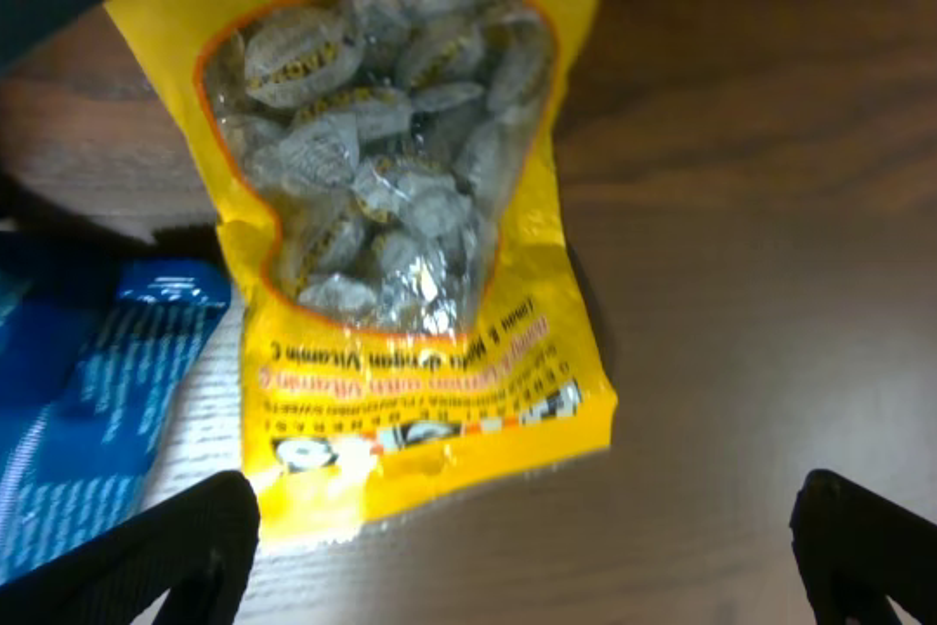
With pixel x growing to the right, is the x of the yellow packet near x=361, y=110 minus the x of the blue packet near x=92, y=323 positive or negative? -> positive
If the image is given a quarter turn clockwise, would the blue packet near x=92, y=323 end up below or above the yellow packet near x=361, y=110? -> above
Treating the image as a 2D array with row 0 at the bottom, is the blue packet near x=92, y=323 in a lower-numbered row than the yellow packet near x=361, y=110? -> yes
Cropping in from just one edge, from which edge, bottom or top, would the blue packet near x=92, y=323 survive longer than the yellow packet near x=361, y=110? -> top
